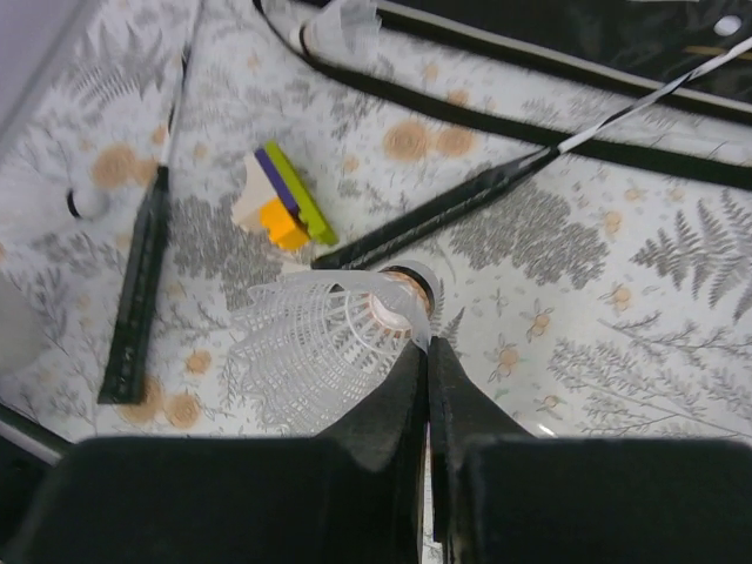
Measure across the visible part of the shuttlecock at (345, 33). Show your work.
Actual size ≈ 7.7 cm
Endpoints: (291, 33), (378, 33)
Apparent size = 378 − 291 = 87 px
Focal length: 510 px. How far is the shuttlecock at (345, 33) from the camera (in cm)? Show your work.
Depth = focal length × actual size / apparent size = 510 × 7.7 / 87 = 45.1 cm
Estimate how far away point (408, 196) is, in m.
0.416
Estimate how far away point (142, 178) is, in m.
0.463
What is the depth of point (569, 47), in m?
0.415
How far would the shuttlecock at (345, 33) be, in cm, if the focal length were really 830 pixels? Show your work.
Depth = focal length × actual size / apparent size = 830 × 7.7 / 87 = 73.5 cm
